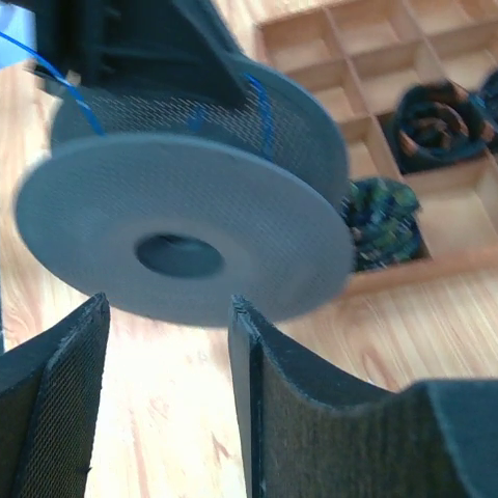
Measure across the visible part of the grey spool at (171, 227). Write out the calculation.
True span ~ 18.0 cm
Edges: (17, 198), (352, 261)
Span in pixels = sqrt((352 - 17)**2 + (261 - 198)**2) = 341 px
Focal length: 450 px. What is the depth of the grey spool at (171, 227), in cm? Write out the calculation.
Depth = focal length * true span / span in pixels = 450 * 18.0 / 341 = 23.8 cm
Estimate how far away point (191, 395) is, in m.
0.430
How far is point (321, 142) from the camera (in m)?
0.255
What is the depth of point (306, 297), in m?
0.274
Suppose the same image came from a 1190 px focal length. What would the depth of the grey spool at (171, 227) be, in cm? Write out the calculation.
Depth = focal length * true span / span in pixels = 1190 * 18.0 / 341 = 62.8 cm
